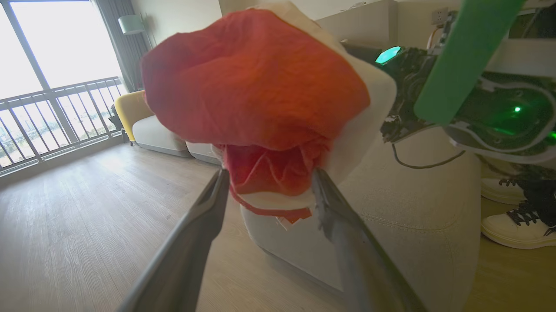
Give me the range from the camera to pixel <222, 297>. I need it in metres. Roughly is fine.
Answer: ~0.64 m.
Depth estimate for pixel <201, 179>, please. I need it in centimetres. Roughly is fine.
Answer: ~140 cm.
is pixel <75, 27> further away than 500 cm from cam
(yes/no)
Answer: No.
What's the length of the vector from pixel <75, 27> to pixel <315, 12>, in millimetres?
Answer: ~2810 mm.
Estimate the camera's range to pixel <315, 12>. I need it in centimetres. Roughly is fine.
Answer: ~168 cm.
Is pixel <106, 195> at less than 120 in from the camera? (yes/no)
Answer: Yes.
